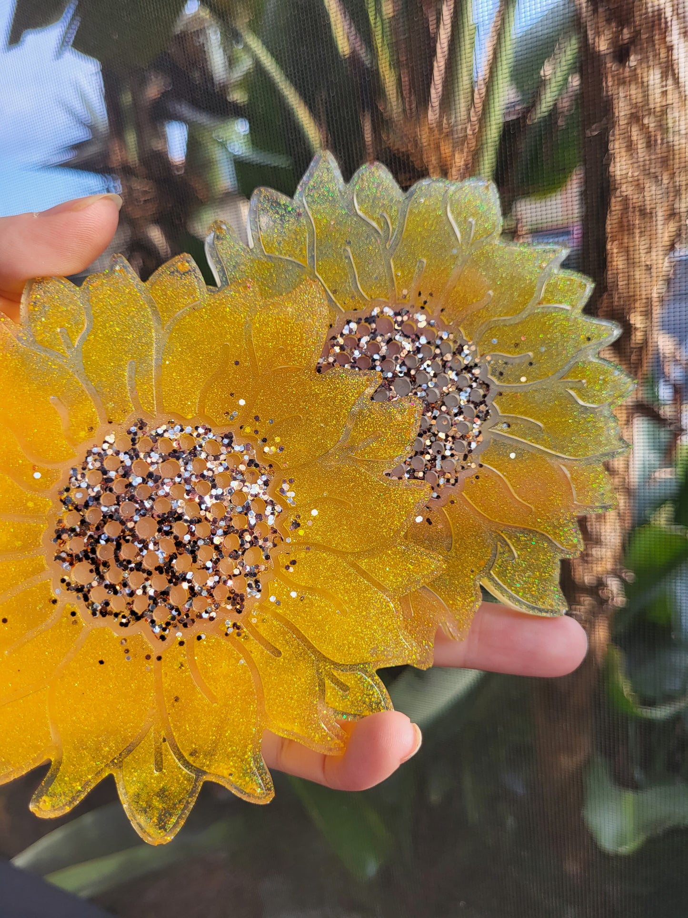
1. Along whichever side is longest, how long is the yellow sunflower coaster at (462, 370) in cm? Reply in plain English.
That's around 10.0 cm.
